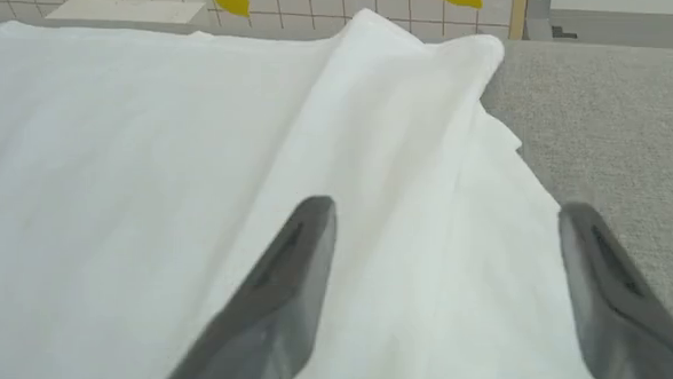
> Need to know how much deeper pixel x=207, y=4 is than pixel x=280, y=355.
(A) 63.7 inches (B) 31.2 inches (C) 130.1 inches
(B) 31.2 inches
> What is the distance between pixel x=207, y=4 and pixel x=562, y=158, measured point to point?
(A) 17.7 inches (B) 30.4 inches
(B) 30.4 inches
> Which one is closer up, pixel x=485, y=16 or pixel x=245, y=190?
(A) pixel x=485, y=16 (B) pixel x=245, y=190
(B) pixel x=245, y=190
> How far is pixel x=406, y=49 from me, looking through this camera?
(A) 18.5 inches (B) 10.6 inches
(B) 10.6 inches
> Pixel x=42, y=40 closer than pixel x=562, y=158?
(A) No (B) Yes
(A) No
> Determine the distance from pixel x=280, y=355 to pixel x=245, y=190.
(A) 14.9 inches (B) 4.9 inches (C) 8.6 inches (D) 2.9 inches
(B) 4.9 inches
